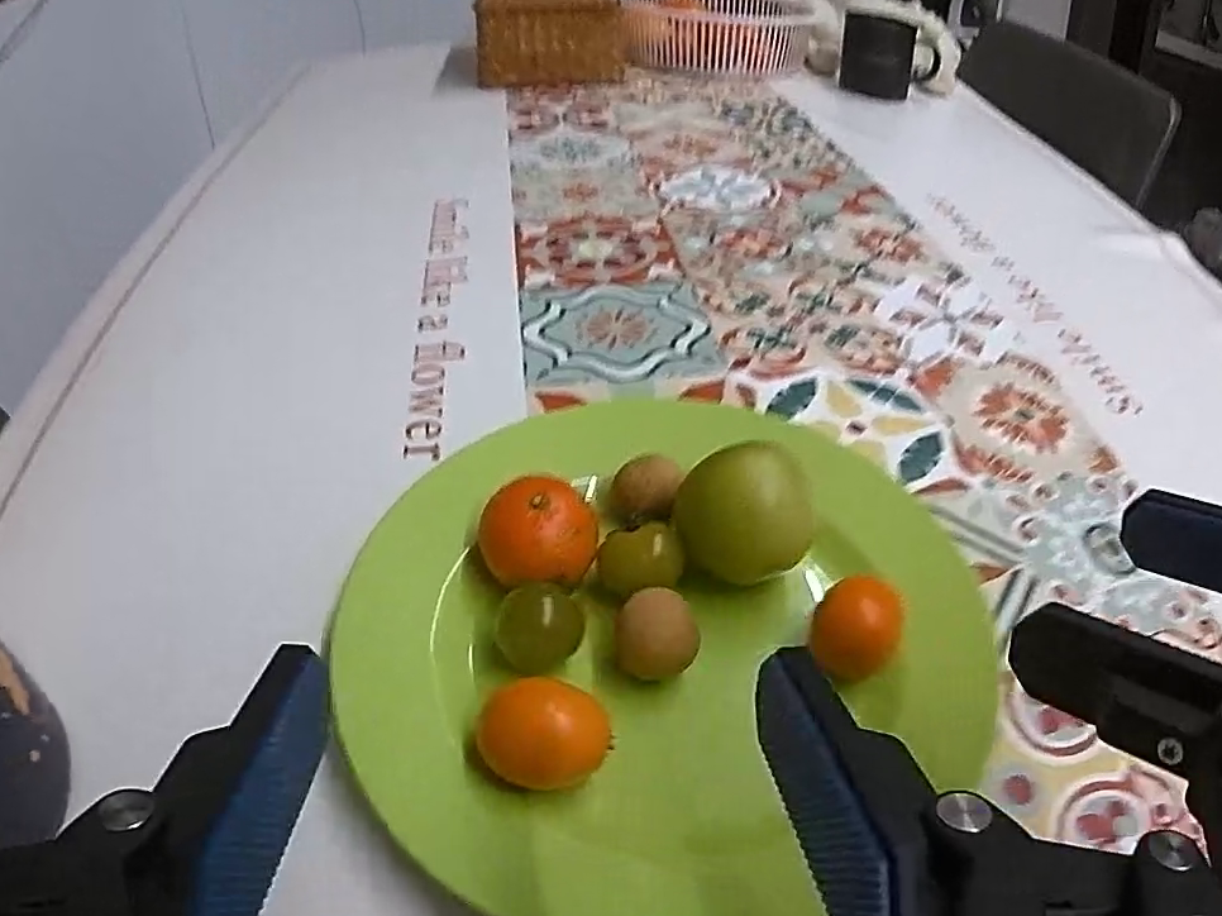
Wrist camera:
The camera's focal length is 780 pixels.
Of the black mug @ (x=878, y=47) and the orange @ (x=540, y=733), the larger object in real life is the black mug.
the pink basket @ (x=681, y=24) is the destination; in depth from the camera, the orange @ (x=540, y=733) goes farther
Which way the wicker box @ (x=540, y=29) moves to reach the black mug, left or right in the image: right.
For the orange @ (x=540, y=733) to get to the black mug, it must be dragged across the image to the right.
